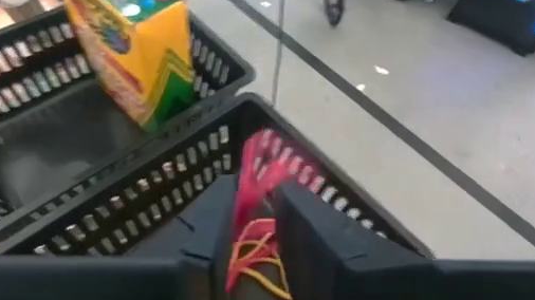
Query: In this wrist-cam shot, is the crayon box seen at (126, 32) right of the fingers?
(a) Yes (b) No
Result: (b)
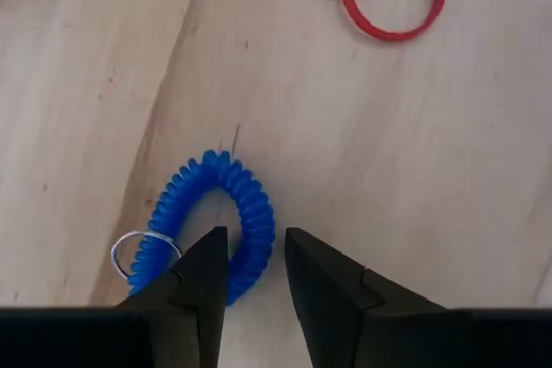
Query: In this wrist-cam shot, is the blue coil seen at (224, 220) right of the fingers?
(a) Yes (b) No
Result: (b)
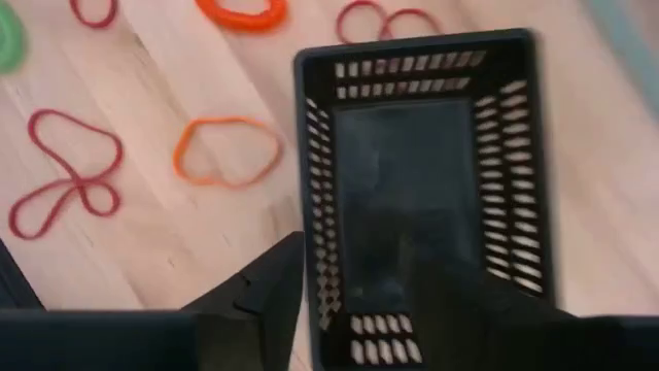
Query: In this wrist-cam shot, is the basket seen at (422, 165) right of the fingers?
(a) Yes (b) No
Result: (a)
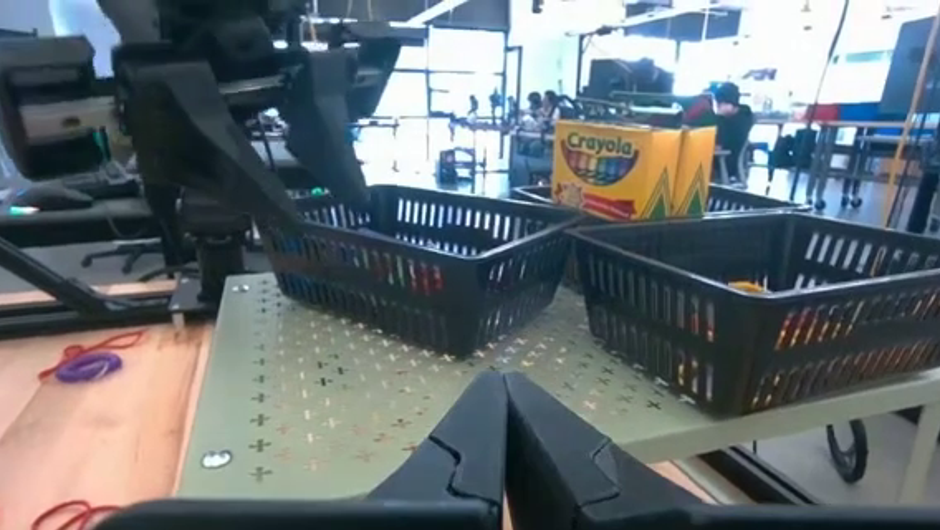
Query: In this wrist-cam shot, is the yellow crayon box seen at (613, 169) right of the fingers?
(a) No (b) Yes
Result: (b)
